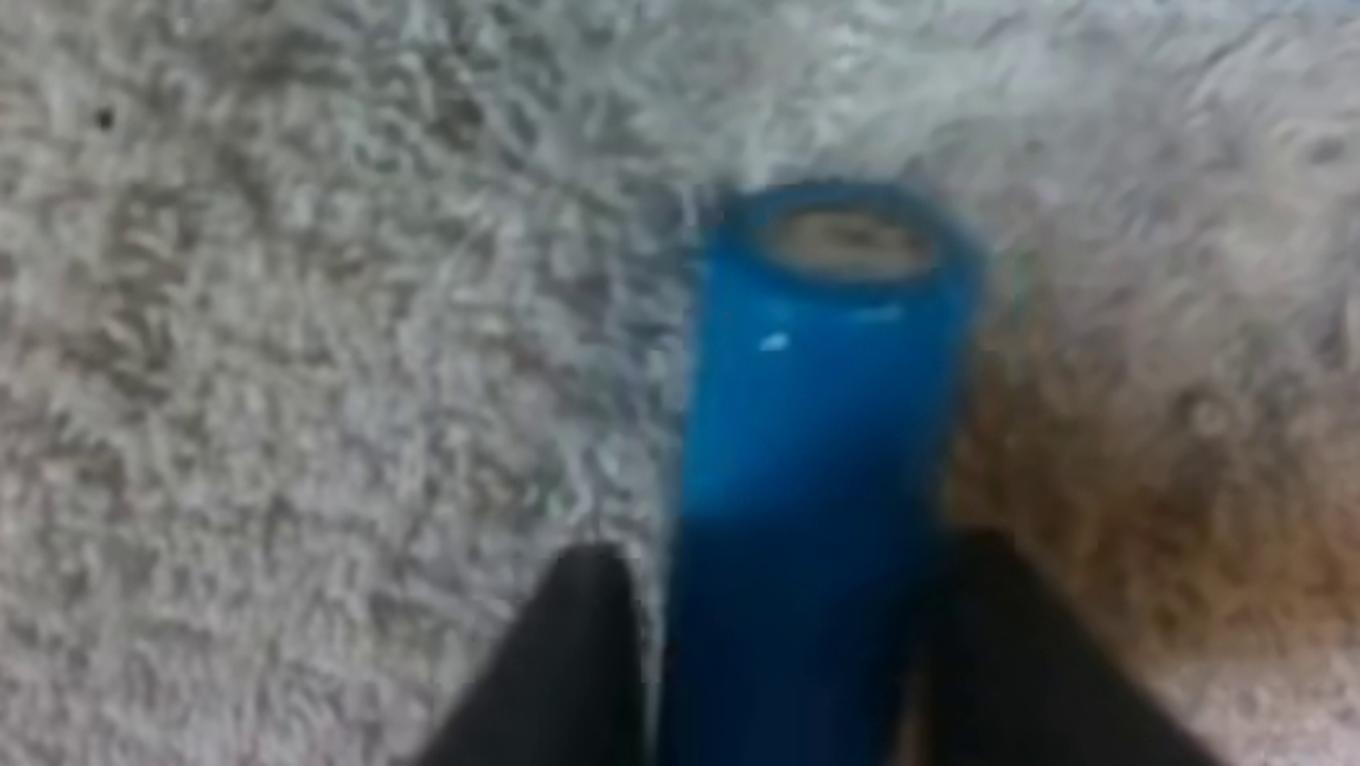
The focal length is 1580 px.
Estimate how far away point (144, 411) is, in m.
0.113
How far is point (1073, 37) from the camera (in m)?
0.101
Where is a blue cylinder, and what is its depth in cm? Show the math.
Location: (842, 286)
Edge pixels: (684, 466), (934, 495)
Size in pixels = sqrt((934 - 684)^2 + (495 - 466)^2) = 252 px
True size: about 1.3 cm
Distance from the camera = focal length * true size / size in pixels = 1580 * 1.3 / 252 = 8.2 cm
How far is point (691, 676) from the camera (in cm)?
8.7
